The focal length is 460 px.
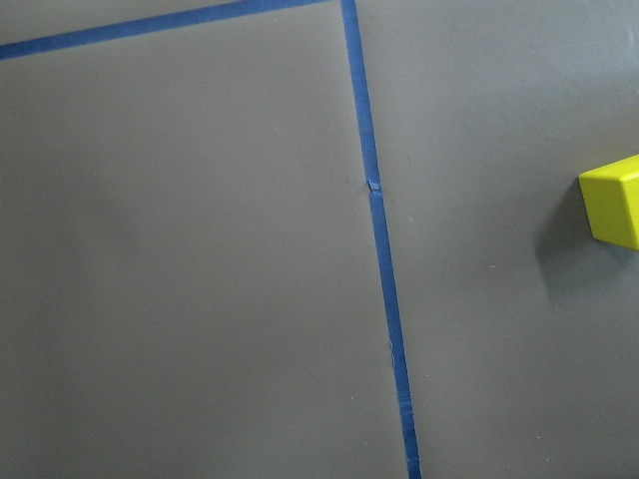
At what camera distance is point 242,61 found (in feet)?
1.046

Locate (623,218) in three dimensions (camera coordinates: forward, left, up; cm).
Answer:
(28.7, -18.8, 1.5)

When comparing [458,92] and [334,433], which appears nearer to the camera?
[458,92]

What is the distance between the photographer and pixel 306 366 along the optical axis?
0.348 meters

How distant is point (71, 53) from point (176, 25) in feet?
0.249

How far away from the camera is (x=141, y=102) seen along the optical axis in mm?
324

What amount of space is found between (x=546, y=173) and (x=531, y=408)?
17.6cm

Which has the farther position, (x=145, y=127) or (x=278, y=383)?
(x=278, y=383)

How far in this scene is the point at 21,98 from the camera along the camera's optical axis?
1.066ft

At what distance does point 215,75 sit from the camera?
1.052 feet

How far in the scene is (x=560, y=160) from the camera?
325mm

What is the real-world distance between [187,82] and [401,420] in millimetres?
292

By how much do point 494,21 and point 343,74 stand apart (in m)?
0.107

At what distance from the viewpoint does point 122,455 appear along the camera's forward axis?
0.361m

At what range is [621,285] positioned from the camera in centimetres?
33.6

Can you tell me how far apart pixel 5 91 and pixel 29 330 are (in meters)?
0.175

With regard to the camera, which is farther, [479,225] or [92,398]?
[92,398]

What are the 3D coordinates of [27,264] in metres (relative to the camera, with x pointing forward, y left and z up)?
(0.341, 0.216, -0.017)

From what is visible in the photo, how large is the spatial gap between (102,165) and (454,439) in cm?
33.1

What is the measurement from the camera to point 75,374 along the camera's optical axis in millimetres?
353

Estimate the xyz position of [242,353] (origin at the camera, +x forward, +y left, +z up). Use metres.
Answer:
(0.348, 0.058, -0.084)
